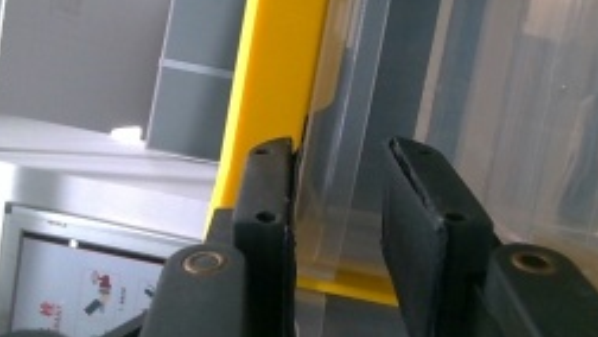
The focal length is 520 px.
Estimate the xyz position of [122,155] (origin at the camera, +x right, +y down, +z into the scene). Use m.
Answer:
(-0.580, -0.043, 1.669)

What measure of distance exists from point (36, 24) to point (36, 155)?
0.97 metres

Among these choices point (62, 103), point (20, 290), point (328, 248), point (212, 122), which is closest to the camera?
point (328, 248)

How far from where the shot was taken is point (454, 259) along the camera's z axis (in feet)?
0.25

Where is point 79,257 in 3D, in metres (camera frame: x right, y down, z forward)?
(-0.554, 0.224, 1.286)

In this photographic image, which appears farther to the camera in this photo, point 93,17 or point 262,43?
point 93,17

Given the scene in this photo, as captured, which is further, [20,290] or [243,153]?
[20,290]

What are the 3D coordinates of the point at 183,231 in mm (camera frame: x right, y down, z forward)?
(-274, 149, 1221)

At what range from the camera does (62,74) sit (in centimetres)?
231.6

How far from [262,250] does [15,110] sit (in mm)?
2311

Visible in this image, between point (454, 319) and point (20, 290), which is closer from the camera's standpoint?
point (454, 319)

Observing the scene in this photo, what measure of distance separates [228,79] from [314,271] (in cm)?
163.3

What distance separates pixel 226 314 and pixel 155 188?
1265 millimetres

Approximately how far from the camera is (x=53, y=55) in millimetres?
2249

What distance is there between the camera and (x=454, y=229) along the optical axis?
0.08 metres

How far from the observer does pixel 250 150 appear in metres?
0.10

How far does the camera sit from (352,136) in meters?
0.10

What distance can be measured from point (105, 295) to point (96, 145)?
0.66m

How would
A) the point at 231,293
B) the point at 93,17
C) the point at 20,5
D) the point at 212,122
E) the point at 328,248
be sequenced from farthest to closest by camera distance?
the point at 93,17
the point at 20,5
the point at 212,122
the point at 328,248
the point at 231,293

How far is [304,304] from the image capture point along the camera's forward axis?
0.10 m

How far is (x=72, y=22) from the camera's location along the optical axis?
2348mm

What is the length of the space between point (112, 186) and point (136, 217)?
0.10 meters

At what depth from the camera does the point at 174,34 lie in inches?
67.87
